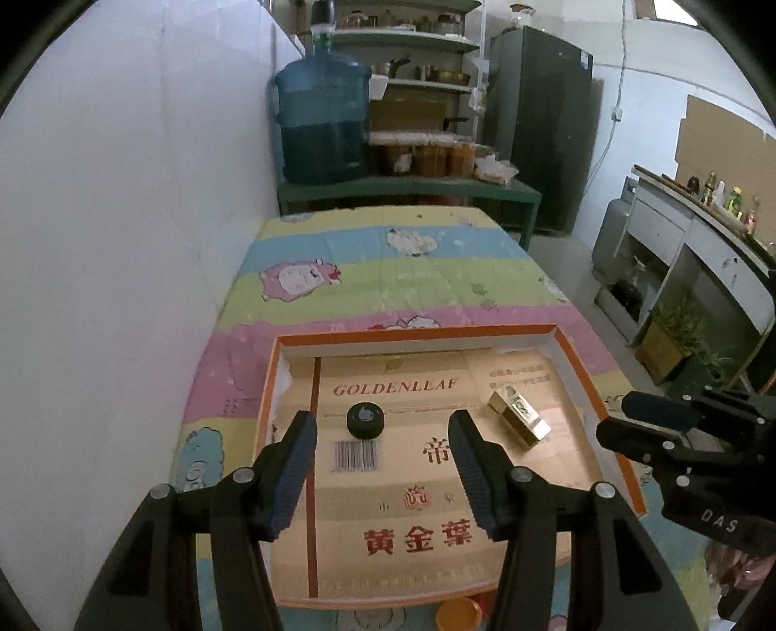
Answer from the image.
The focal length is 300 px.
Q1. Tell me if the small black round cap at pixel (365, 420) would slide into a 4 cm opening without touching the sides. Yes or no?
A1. yes

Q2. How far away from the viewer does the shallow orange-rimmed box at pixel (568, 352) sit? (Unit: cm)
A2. Maybe 27.4 cm.

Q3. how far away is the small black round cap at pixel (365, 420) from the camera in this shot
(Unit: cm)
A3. That's 22.6 cm.

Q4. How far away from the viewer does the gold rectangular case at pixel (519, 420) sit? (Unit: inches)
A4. Approximately 8.8 in.

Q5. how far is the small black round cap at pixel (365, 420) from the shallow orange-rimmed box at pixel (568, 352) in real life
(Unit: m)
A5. 0.222 m or so.

